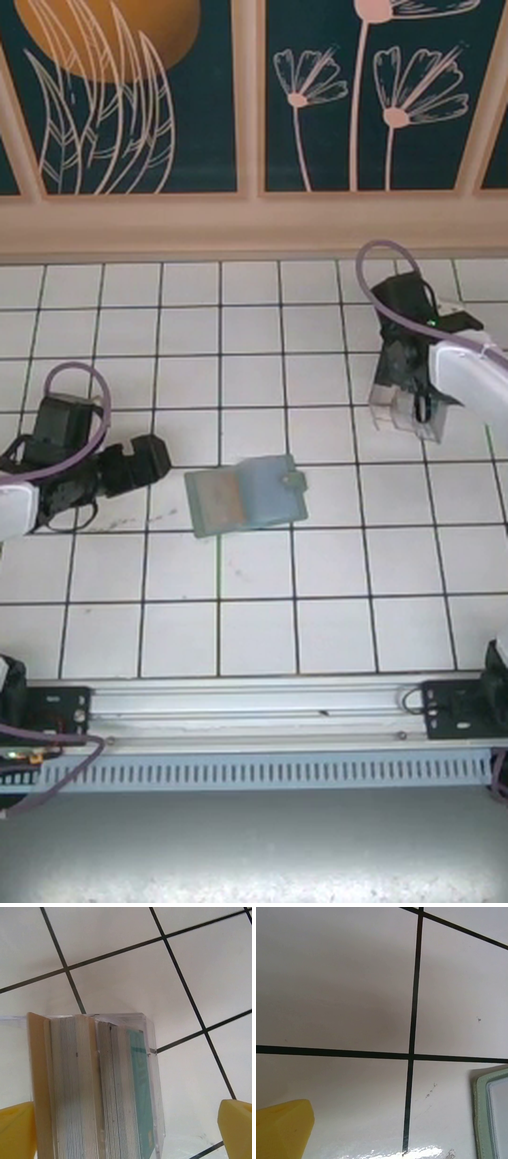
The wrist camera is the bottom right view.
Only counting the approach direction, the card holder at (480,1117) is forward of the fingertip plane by 4 centimeters.
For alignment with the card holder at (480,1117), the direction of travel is right.
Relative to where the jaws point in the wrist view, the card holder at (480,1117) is 5 centimeters down.
